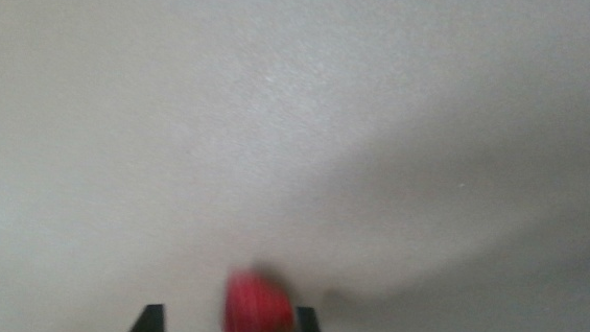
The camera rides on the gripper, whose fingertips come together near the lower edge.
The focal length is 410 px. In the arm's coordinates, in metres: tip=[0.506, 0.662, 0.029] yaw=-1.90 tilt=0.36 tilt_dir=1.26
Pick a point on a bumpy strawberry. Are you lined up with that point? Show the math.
Bumpy strawberry: at (259, 311)
Spot straight below the gripper: (250, 306)
Gap right in the image: about 0.004 m
Gap up in the image: about -0.002 m
Image right, in the arm's axes = (cos(yaw), sin(yaw)) = (cos(-1.90), sin(-1.90)) = (-0.323, -0.946)
Image up, in the arm's axes = (-sin(yaw), cos(yaw)) = (0.946, -0.323)
Move = gap right * image right + gap up * image up = 0.004 * (-0.323, -0.946) + (-0.002) * (0.946, -0.323) = (-0.003, -0.003) m
Target = tip + move = (0.506, 0.662) + (-0.003, -0.003) = (0.503, 0.659) m
Length of the move = sqrt((-0.003)^2 + (-0.003)^2) = 0.004 m
Lined up (within 0.02 m)? 0.004 < 0.02, so yes
